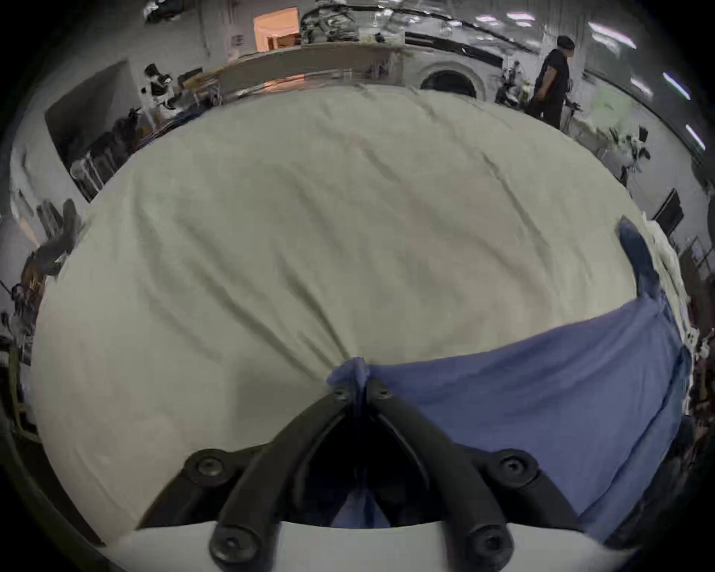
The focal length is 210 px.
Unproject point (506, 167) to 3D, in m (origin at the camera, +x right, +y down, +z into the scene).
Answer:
(0.189, -0.152, 0.199)

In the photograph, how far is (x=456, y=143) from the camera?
0.216 metres

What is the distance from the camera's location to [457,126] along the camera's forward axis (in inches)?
10.07

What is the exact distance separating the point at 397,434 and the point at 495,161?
304mm

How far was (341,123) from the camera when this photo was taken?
0.780 ft

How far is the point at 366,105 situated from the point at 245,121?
0.743 ft

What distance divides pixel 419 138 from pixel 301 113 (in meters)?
0.209

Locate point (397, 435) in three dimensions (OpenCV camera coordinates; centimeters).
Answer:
(1.5, 5.5, 6.5)

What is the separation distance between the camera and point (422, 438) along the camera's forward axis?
0.208ft

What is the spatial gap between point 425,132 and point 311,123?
0.160m

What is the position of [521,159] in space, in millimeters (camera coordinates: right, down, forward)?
(249, -195, 220)

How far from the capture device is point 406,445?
6.2 centimetres

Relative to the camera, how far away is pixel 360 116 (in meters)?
0.253

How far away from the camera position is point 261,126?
0.820ft

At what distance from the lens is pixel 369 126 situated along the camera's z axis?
0.231 meters

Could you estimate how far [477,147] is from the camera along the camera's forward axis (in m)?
0.219
